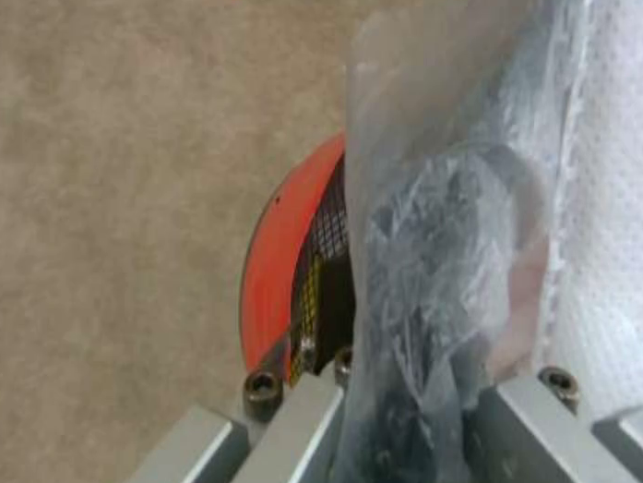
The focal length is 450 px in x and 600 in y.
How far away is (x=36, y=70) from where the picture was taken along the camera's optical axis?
48.4 centimetres

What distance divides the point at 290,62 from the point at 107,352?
336 mm

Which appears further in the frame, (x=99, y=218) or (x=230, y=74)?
(x=230, y=74)

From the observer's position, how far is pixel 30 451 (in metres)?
0.366

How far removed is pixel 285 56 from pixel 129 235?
25.9 centimetres

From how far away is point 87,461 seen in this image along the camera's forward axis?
1.223 ft

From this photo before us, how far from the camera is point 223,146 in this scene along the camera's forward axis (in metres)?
0.511

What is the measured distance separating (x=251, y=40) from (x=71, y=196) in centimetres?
25.6

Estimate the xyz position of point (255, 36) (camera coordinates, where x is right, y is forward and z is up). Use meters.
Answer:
(-0.084, 0.578, 0.195)

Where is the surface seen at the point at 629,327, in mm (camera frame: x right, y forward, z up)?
(88, 125, -18)

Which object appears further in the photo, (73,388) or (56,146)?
(56,146)

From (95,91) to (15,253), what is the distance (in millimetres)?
155

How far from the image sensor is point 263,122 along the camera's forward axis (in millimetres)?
537

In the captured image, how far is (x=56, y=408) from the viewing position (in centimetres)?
38.1

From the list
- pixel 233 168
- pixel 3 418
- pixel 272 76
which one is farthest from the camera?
pixel 272 76

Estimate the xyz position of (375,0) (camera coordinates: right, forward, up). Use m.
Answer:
(0.080, 0.663, 0.265)

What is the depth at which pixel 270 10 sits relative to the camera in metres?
0.601

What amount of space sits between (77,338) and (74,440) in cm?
6.7

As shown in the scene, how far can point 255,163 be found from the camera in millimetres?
514

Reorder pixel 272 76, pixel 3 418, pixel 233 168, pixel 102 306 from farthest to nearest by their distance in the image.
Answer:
pixel 272 76 > pixel 233 168 > pixel 102 306 > pixel 3 418

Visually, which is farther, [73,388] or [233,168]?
[233,168]

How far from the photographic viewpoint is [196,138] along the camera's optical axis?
1.660ft

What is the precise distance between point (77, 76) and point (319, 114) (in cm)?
27.1
